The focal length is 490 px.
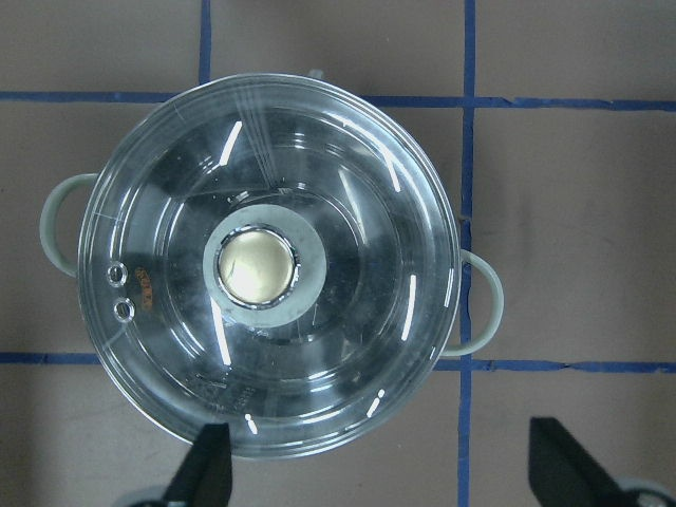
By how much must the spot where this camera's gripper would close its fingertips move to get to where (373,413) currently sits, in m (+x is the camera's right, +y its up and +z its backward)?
(0.009, -0.040, -0.144)

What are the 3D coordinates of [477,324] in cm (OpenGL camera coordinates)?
(12.4, -6.2, -44.0)

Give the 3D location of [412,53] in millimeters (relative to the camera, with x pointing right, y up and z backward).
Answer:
(65, 181, -439)

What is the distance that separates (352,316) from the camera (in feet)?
1.24

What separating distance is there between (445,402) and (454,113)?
26.0 cm

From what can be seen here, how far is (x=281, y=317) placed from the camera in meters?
0.27

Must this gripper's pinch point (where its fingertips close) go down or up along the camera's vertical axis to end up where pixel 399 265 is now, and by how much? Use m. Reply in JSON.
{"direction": "up", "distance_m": 0.050}

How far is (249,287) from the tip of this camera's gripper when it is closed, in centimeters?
11.3

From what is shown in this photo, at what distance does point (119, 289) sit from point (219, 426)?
0.20 meters

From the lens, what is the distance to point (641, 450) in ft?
1.44

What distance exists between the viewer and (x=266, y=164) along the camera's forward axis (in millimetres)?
358

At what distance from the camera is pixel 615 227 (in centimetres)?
43.9

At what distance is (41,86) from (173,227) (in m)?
0.22

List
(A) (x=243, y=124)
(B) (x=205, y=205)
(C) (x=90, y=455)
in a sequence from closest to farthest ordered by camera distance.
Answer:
(A) (x=243, y=124) < (B) (x=205, y=205) < (C) (x=90, y=455)

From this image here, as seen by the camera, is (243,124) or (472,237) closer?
(243,124)

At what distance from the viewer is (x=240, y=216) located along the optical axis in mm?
270

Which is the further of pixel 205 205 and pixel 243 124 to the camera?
pixel 205 205

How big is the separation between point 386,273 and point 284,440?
0.455 feet

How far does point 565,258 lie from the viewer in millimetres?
439

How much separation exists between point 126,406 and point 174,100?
0.28 metres

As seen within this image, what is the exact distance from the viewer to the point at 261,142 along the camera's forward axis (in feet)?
1.12

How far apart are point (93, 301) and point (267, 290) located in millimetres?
128

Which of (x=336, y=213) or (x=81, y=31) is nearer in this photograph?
(x=336, y=213)

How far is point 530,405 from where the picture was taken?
0.44m

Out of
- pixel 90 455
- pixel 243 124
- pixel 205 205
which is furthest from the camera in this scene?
pixel 90 455

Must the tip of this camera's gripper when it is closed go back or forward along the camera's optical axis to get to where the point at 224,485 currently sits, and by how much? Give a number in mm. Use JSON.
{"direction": "back", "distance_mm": 21}

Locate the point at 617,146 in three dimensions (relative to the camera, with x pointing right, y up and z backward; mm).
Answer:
(249, 98, -439)
